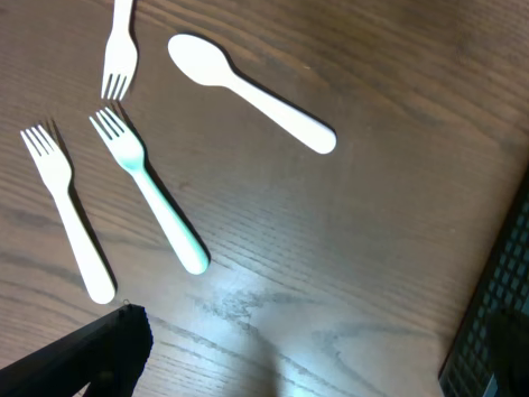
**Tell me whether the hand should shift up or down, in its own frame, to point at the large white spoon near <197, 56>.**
In gripper coordinates, the vertical direction toward the large white spoon near <197, 56> is up.

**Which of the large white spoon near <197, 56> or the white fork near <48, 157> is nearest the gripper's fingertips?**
Of the large white spoon and the white fork near <48, 157>, the one closer to the gripper's fingertips is the large white spoon.

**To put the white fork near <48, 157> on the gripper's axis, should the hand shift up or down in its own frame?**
In the tool frame, pointing straight at the white fork near <48, 157> requires the gripper to move down.

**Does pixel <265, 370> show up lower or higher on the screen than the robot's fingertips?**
In the 2D image, pixel <265, 370> appears lower than the robot's fingertips.

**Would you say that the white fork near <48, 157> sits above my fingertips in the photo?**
Yes.

